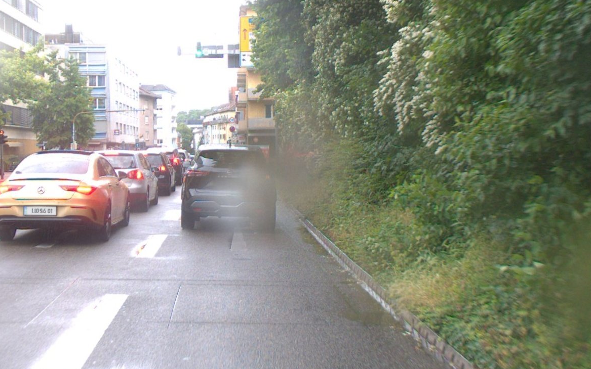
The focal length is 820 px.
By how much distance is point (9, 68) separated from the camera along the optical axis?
4210 centimetres

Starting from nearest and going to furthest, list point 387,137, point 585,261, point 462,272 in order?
point 585,261 < point 462,272 < point 387,137

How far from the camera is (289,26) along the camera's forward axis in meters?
18.0

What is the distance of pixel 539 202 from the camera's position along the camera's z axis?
5.58 m

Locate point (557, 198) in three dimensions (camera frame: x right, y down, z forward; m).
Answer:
(1.71, 0.08, 5.50)

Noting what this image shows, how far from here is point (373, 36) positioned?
1167 cm

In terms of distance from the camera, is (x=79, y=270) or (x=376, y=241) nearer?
(x=376, y=241)

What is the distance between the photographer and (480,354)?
224 inches

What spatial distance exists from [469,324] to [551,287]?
3.00ft

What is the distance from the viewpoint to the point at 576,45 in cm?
496

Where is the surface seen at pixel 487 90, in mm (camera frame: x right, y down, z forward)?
(1494, -698, 6452)

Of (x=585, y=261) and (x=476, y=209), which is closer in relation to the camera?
(x=585, y=261)

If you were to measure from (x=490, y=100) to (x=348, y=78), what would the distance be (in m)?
5.98

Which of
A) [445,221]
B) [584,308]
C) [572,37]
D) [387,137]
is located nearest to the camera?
[572,37]

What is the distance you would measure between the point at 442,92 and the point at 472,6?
855mm

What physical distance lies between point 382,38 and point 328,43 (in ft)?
5.52

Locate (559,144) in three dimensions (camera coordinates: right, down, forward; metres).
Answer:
(1.93, -0.28, 6.12)

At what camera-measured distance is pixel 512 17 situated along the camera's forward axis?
19.1 feet

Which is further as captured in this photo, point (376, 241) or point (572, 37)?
point (376, 241)

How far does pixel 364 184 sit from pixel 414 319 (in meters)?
5.82

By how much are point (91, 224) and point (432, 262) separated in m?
6.23

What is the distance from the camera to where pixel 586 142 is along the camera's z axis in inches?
222

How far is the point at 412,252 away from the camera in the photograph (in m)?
9.03
